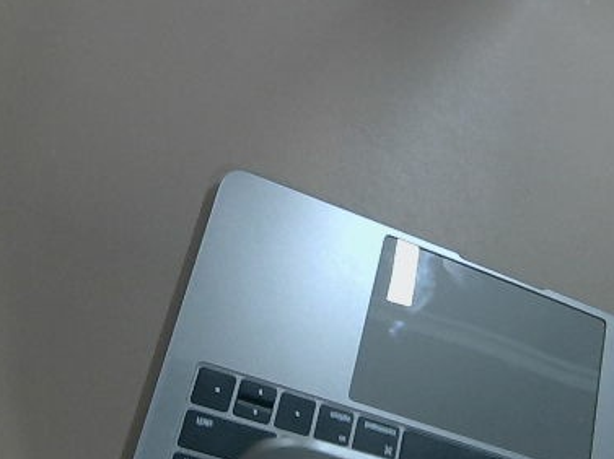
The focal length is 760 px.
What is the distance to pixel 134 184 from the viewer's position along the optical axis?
35.1 cm

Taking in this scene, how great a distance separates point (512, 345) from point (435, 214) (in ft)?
0.260

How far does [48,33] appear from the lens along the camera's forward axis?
1.175ft

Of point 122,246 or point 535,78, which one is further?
point 535,78

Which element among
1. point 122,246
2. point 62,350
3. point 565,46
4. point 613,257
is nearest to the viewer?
point 62,350

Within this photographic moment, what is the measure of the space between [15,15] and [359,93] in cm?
16.9

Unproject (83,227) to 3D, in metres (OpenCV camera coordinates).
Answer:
(-0.098, -0.001, 0.337)

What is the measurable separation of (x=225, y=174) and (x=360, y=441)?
0.139 m

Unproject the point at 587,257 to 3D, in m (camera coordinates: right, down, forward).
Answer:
(0.159, 0.016, 0.425)

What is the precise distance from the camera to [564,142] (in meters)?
0.444

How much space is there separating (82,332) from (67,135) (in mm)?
90

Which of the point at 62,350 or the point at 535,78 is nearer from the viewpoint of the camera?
the point at 62,350

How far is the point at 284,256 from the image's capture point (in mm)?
357

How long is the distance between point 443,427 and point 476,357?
40 millimetres

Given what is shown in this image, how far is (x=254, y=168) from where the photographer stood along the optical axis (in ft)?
1.224

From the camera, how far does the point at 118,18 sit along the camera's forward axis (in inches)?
14.64

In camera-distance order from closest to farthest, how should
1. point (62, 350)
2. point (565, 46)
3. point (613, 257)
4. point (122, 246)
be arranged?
point (62, 350) → point (122, 246) → point (613, 257) → point (565, 46)

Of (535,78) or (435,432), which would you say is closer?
(435,432)

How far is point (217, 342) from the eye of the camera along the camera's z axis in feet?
1.094

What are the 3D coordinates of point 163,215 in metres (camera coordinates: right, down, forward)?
(-0.066, -0.006, 0.351)

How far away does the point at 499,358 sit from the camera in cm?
37.8

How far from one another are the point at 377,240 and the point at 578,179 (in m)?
0.143

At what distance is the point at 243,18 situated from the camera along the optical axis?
39.5 cm
